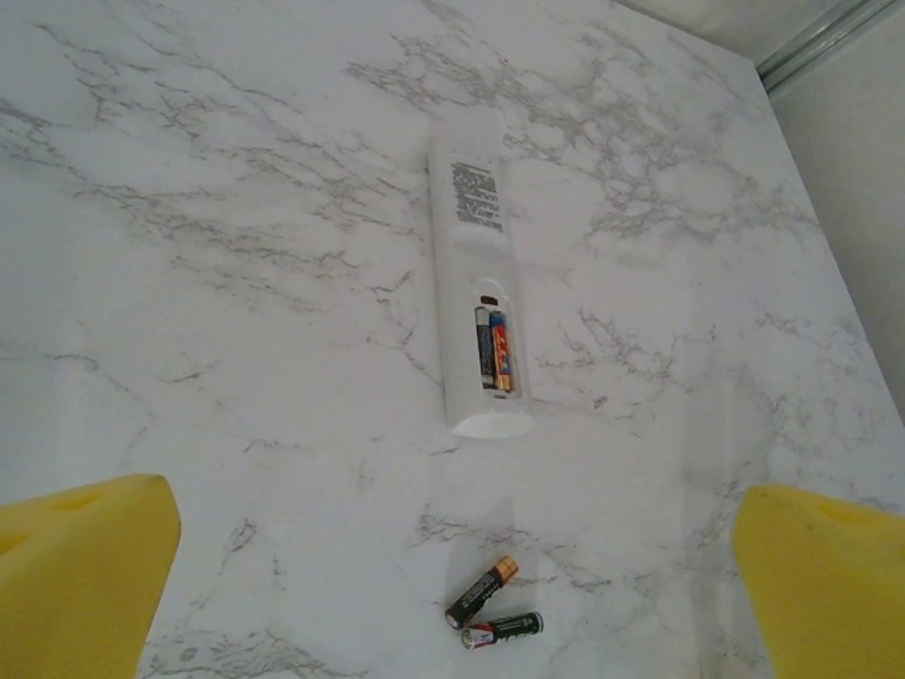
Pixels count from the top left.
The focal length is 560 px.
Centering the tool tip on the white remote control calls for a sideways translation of 1.0 centimeters right.
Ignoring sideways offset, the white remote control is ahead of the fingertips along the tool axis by 21.9 centimeters.
